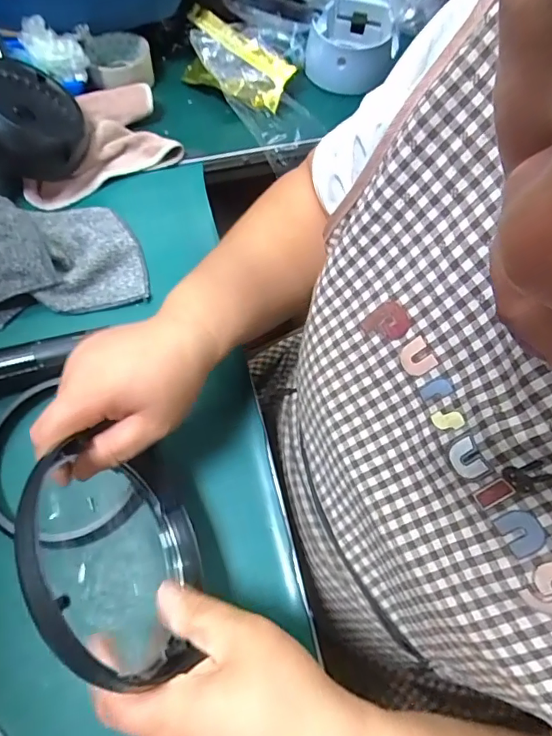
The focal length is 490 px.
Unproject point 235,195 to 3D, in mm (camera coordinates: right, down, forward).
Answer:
(-54, -230, 634)

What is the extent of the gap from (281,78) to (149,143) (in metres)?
0.179

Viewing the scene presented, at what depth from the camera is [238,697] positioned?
0.829ft

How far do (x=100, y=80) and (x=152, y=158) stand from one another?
0.126m

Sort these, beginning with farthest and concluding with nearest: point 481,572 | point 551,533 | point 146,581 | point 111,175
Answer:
point 111,175
point 146,581
point 481,572
point 551,533

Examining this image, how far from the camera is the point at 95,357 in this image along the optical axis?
0.993 ft

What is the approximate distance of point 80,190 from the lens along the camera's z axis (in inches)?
19.93

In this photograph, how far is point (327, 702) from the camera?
256mm

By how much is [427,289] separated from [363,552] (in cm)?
18.1

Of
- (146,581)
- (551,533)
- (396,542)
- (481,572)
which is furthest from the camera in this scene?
(146,581)

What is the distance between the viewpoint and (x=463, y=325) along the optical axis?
0.266 meters

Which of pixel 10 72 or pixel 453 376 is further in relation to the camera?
pixel 10 72

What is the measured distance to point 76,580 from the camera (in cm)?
37.4

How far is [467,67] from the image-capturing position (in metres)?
0.239

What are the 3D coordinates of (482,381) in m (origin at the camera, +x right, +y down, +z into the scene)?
(0.103, 0.006, 0.258)

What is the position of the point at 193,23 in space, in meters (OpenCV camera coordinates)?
(-0.105, -0.442, 0.584)

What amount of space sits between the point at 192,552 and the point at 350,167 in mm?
270

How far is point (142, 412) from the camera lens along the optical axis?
0.295 m

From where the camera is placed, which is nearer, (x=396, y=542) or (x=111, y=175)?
(x=396, y=542)

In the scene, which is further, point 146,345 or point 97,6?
point 97,6

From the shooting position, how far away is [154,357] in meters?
0.303

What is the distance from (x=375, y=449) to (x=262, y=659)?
0.414ft

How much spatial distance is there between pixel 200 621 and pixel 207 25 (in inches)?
24.80
